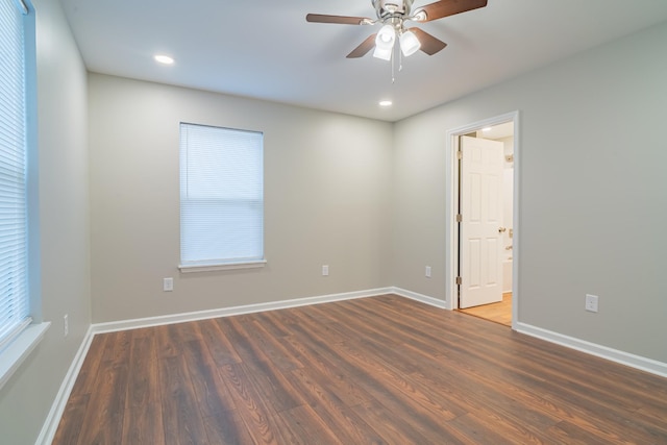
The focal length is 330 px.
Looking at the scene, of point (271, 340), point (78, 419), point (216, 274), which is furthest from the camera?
point (216, 274)

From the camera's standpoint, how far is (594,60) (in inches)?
106

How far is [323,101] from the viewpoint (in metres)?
3.98

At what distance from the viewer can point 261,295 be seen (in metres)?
3.97

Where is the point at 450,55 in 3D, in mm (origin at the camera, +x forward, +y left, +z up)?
(2801, -983, 1398)

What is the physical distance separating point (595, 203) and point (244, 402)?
3.02 metres

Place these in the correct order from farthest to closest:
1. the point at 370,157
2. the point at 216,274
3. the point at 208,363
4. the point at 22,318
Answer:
1. the point at 370,157
2. the point at 216,274
3. the point at 208,363
4. the point at 22,318

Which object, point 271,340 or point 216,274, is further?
point 216,274

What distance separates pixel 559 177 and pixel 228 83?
327 cm

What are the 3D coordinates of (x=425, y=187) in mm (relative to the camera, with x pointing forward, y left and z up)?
(4316, -1192, 458)

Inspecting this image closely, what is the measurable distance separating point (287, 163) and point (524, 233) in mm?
2702

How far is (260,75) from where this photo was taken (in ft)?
10.6

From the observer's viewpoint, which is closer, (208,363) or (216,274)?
(208,363)

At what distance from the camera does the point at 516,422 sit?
1807 mm

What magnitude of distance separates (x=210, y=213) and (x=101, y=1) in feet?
6.71

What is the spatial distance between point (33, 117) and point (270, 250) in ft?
8.69

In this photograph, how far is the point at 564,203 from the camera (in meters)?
2.91

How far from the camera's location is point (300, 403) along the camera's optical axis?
200cm

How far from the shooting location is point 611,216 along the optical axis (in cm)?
262

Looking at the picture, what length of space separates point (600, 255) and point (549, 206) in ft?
1.84

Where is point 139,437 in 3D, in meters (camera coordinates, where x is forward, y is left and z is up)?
(1.70, 0.99, -1.09)

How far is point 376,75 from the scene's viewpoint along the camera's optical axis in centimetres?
322

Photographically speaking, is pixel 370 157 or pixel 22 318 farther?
pixel 370 157
